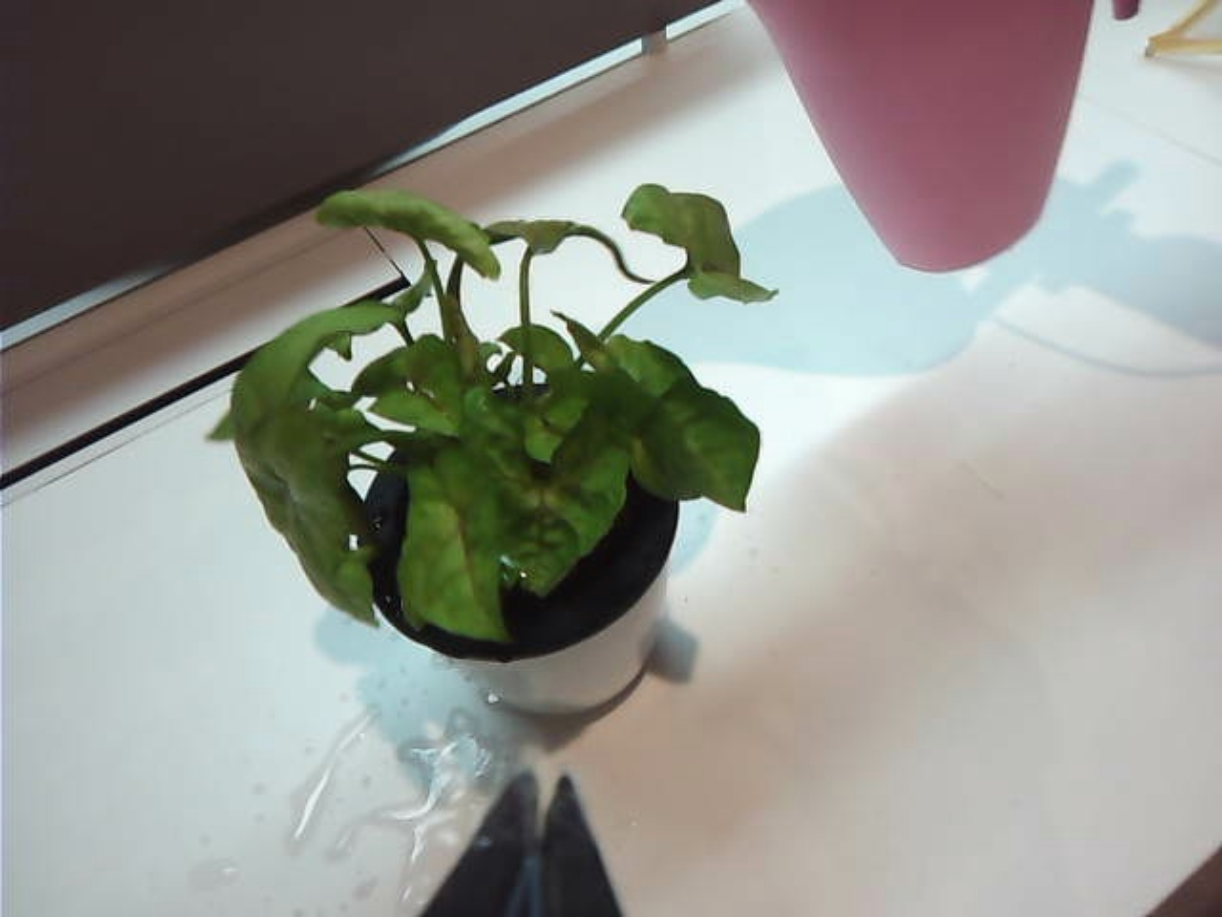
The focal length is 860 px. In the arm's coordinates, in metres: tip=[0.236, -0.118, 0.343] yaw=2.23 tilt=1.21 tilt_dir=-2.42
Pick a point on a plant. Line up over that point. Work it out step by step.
Plant: at (518, 461)
Spot straight below the gripper: below the picture
Gap right in the picture ≈ -0.045 m
Gap up in the picture ≈ 0.143 m
Picture right, in the arm's axes = (cos(yaw), sin(yaw)) = (cos(2.23), sin(2.23)) = (-0.612, 0.790)
Picture up, in the arm's axes = (-sin(yaw), cos(yaw)) = (-0.790, -0.612)
Move = gap right × picture right + gap up × picture up = -0.045 × (-0.612, 0.790) + 0.143 × (-0.790, -0.612) = (-0.085, -0.123) m
New position = tip + move = (0.236, -0.118) + (-0.085, -0.123) = (0.151, -0.241) m
Distance to move = √((-0.085)² + (-0.123)²) = 0.150 m
Lined up before moving (within 0.02 m)? 0.150 ≥ 0.02, so no
